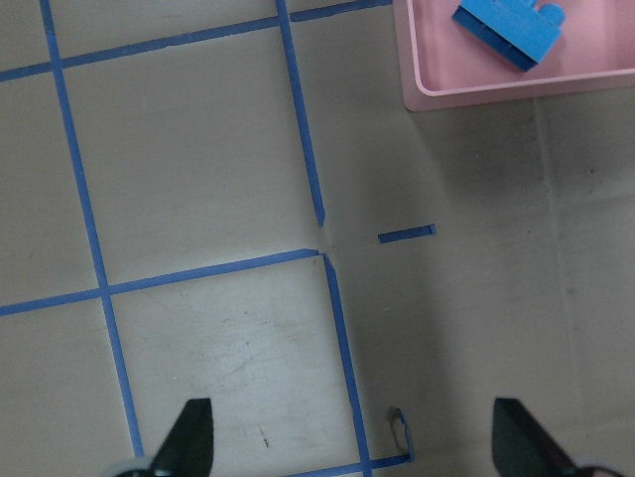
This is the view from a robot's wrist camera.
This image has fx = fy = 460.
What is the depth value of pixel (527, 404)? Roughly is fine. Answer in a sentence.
It's 0.49 m away.

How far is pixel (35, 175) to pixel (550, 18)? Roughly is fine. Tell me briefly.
Around 0.54 m.

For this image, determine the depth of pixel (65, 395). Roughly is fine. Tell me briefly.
About 0.49 m from the camera.

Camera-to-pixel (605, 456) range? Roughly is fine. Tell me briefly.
Maybe 0.49 m.

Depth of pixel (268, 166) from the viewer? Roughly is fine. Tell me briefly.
Close to 0.48 m.

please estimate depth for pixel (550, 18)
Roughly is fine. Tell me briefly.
Somewhere near 0.44 m.

